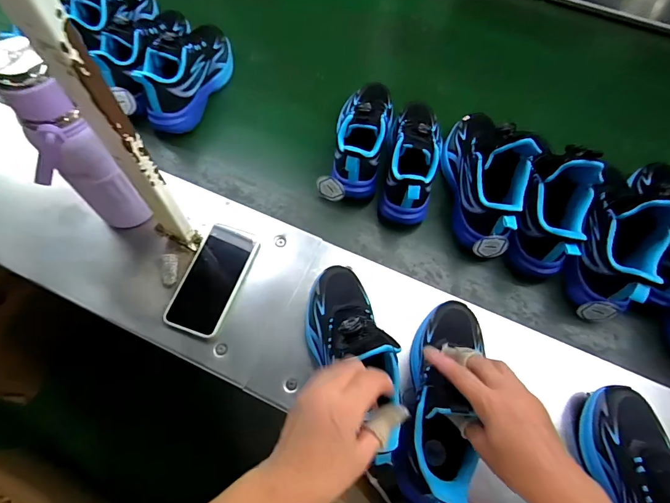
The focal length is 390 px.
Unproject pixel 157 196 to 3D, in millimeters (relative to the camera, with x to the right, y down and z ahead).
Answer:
(-213, -66, 461)

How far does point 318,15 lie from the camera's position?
3.416 feet

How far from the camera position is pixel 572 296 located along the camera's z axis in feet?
1.86

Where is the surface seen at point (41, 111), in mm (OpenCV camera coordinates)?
(-295, -140, 386)

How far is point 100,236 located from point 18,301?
500 millimetres

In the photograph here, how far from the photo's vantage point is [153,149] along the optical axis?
27.10 inches

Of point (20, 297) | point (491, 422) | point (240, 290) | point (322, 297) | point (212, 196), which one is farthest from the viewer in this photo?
point (20, 297)

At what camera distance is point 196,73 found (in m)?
0.66

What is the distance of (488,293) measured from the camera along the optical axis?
22.90 inches

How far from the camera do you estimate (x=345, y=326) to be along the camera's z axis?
1.279 feet

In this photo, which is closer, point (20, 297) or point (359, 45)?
point (20, 297)

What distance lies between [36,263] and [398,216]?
0.54 metres

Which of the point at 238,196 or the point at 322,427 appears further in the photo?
the point at 238,196

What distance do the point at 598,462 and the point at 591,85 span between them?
82.7cm

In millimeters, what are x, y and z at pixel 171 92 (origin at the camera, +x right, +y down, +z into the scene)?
(-266, -258, 628)

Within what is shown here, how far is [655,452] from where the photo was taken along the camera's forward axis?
1.384ft

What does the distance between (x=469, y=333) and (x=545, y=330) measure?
0.15 metres

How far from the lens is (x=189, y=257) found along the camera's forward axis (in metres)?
0.56

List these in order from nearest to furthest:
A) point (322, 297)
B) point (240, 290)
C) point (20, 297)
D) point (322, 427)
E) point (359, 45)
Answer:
point (322, 427) → point (322, 297) → point (240, 290) → point (20, 297) → point (359, 45)

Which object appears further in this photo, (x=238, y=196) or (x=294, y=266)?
(x=238, y=196)

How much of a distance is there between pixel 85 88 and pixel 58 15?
0.185 ft

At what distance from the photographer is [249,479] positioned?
0.28m

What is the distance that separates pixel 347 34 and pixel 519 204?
2.449 feet
